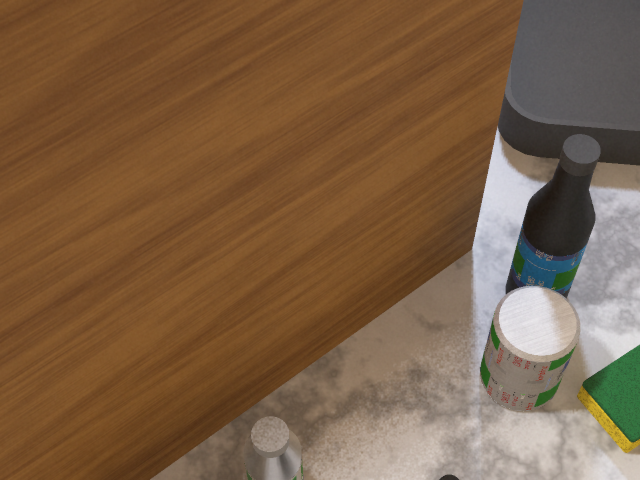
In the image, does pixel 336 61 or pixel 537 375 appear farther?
pixel 537 375

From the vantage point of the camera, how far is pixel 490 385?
3.187 feet

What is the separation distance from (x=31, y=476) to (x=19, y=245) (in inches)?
10.62

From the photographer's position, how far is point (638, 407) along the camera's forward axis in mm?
949

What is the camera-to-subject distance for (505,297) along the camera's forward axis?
3.030 feet

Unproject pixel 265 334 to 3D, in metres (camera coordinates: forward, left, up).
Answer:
(0.898, 0.046, -0.080)

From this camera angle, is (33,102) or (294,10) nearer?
(33,102)

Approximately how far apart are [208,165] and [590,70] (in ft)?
2.190

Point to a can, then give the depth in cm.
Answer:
(529,347), 89.5 cm

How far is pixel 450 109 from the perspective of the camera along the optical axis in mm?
833

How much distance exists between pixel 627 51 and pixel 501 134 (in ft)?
0.638

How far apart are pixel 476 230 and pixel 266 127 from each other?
457mm

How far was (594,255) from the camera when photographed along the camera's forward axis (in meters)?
1.073

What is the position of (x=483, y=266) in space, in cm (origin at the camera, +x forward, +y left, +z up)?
(106.7, -16.4, -2.7)

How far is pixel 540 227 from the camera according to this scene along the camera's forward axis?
3.018ft

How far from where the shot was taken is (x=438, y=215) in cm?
96.2

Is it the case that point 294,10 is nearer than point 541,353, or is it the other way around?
point 294,10

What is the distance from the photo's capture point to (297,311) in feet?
2.977
